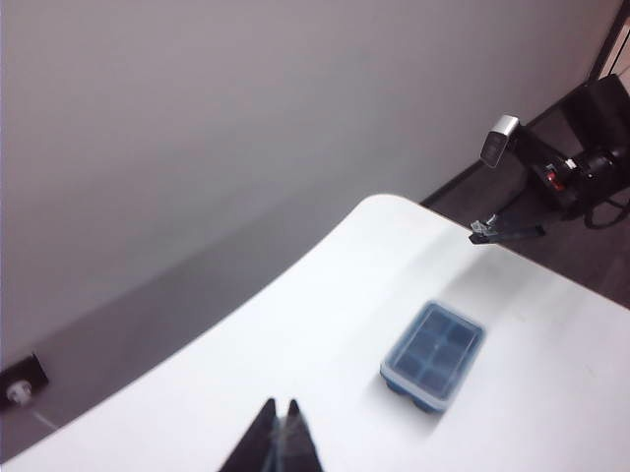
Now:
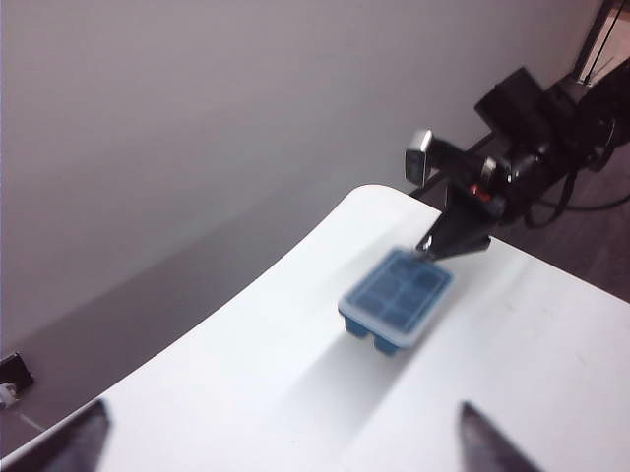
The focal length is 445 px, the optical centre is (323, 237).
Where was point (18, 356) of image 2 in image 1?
[34, 356]
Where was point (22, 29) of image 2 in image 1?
[45, 40]
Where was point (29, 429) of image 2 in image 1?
[42, 427]
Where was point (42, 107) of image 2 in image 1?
[63, 115]
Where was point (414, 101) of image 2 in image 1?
[427, 110]
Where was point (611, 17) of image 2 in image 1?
[627, 25]
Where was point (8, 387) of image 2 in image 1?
[24, 386]
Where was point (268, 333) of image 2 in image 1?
[277, 340]
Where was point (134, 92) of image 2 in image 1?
[151, 101]
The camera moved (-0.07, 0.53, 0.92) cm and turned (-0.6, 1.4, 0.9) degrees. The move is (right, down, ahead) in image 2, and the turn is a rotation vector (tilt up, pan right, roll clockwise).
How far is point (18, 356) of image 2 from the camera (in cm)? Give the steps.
Same point in image 1: (34, 356)
Lens distortion: small
With the camera's turn undone = (34, 356) rotated by (0.6, -1.4, -0.9) degrees = (21, 358)
Parallax in x = 21 − 18 = 3 px, too small to triangulate
Estimated depth ≈ 75.4 cm
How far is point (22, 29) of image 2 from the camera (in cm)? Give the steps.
Same point in image 1: (45, 40)
Lens distortion: small
With the camera's turn undone = (45, 40) rotated by (0.6, -1.4, -0.9) degrees = (25, 36)
Parallax in y = 36 − 29 = 7 px, too small to triangulate
Estimated depth ≈ 54.1 cm
